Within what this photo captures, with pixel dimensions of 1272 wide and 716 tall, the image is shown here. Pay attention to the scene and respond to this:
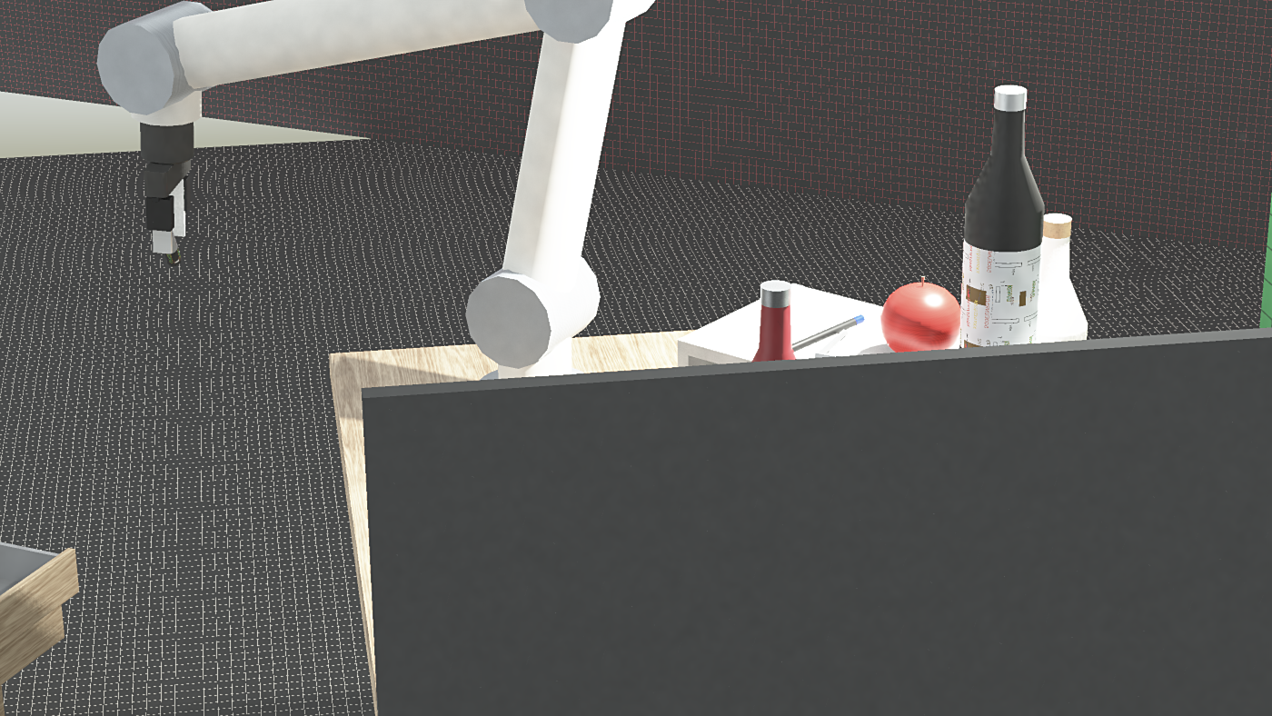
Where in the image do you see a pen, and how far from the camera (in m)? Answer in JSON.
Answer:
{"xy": [828, 333], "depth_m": 2.681}

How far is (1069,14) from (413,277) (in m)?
1.684

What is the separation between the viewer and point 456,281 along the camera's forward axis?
6.019m

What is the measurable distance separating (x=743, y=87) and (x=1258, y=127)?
4.261 ft

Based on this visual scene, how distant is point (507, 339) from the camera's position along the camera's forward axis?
112.48 inches

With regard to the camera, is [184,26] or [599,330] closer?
[184,26]

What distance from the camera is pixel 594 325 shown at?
5.748 metres

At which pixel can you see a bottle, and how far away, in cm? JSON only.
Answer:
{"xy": [1003, 237], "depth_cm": 247.8}

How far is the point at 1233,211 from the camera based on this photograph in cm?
616.9

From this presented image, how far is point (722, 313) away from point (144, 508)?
1.509 meters

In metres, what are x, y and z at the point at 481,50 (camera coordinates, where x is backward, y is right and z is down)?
(-6.833, -0.408, -0.815)

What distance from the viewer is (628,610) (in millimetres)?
2019

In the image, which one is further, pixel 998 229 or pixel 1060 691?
pixel 998 229

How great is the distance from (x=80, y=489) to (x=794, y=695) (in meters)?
3.128

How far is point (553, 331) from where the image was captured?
2.833 m

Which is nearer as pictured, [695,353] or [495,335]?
[695,353]

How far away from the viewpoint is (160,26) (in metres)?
2.951

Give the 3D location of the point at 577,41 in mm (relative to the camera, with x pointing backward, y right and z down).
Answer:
(-2687, -61, -330)

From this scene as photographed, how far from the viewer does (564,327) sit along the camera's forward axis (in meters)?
2.859
